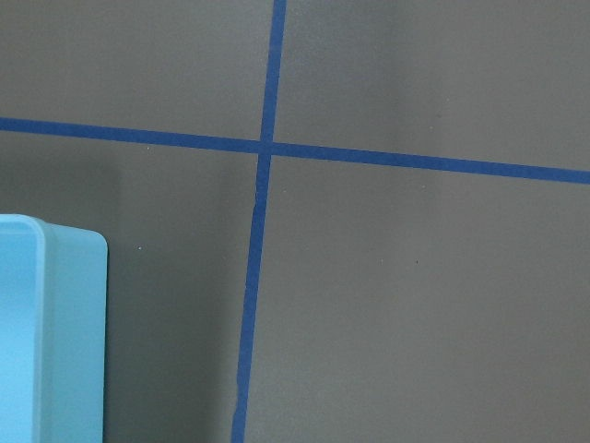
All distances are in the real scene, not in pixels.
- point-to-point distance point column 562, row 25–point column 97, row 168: 38.8 cm
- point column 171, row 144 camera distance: 33.4 cm
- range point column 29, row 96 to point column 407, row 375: 36.7 cm
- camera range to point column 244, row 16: 33.8 cm
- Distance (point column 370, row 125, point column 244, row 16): 13.1 cm
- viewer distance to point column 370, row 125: 33.9 cm
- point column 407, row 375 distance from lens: 33.4 cm
